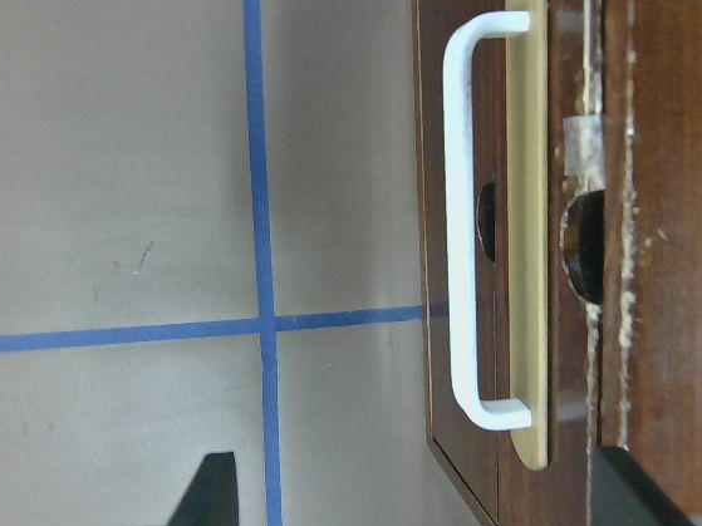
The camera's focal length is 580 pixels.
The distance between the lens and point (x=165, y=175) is 35.3 cm.
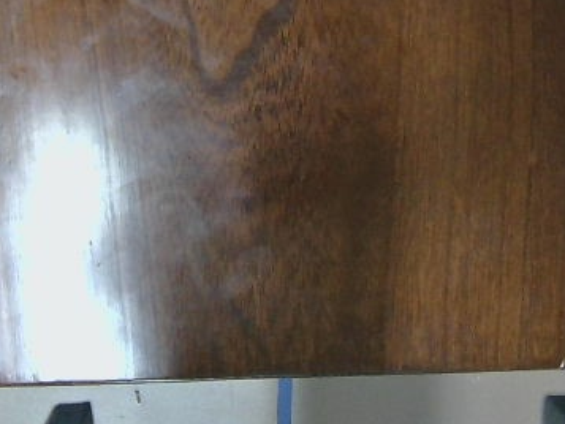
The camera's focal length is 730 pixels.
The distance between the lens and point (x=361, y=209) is 29.1 cm.
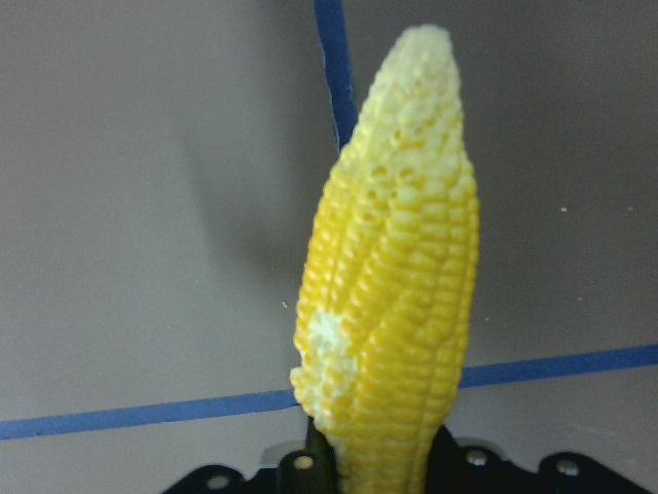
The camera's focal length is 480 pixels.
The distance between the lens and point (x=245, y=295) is 23.0 cm.
